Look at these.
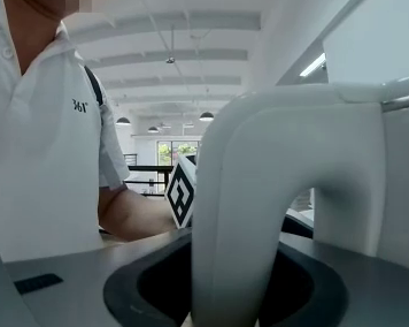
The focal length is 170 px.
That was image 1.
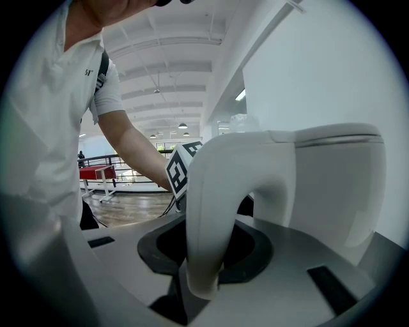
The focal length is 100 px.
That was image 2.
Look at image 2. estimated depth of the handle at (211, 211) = 0.05m
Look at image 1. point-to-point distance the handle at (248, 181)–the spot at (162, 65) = 5.72m
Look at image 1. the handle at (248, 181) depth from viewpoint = 0.06m
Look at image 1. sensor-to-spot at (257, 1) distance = 2.17m
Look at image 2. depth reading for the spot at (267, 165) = 0.06m
